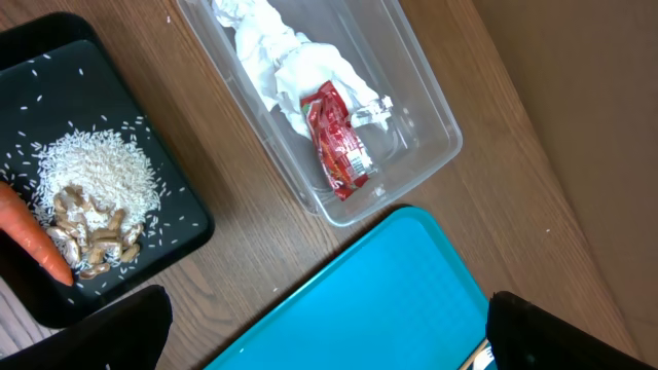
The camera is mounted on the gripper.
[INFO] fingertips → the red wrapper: 30.9 centimetres
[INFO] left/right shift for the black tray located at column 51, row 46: left by 29.3 centimetres
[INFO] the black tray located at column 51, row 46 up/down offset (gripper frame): up by 5.1 centimetres
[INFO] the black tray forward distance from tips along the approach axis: 30.5 centimetres
